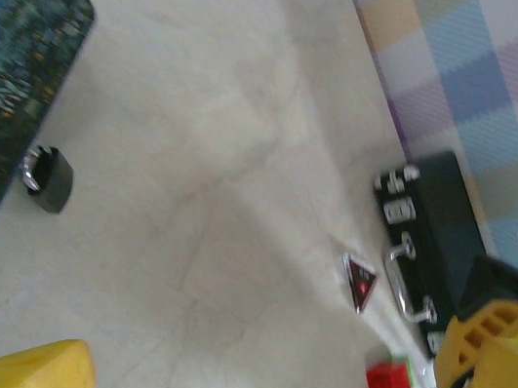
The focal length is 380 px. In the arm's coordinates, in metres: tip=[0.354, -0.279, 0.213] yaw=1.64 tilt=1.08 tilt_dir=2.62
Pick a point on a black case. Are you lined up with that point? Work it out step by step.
Black case: at (425, 208)
Spot straight below the gripper: (40, 364)
Gap right in the picture ≈ 0.393 m
Gap up in the picture ≈ 0.187 m
Picture right, in the arm's axes = (cos(yaw), sin(yaw)) = (cos(1.64), sin(1.64)) = (-0.069, 0.998)
Picture up, in the arm's axes = (-sin(yaw), cos(yaw)) = (-0.998, -0.069)
Move = gap right × picture right + gap up × picture up = 0.393 × (-0.069, 0.998) + 0.187 × (-0.998, -0.069) = (-0.214, 0.379) m
New position = tip + move = (0.354, -0.279) + (-0.214, 0.379) = (0.140, 0.100) m
Length of the move = √((-0.214)² + 0.379²) = 0.435 m
Lined up (within 0.02 m)? 0.435 ≥ 0.02, so no
